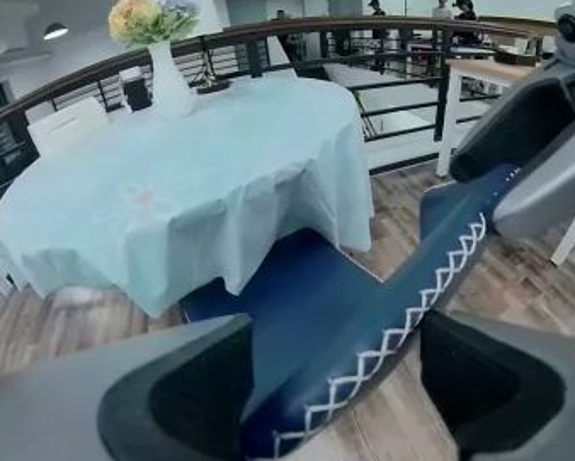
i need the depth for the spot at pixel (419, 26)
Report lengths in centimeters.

approx. 109.1 cm

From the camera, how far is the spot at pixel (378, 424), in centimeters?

approx. 66.4 cm

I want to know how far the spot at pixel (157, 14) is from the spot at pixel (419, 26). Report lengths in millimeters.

approx. 1439 mm

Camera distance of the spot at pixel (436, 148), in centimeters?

approx. 161.0 cm

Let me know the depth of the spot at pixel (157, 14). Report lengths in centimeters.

approx. 44.7 cm

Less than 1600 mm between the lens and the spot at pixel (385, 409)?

yes

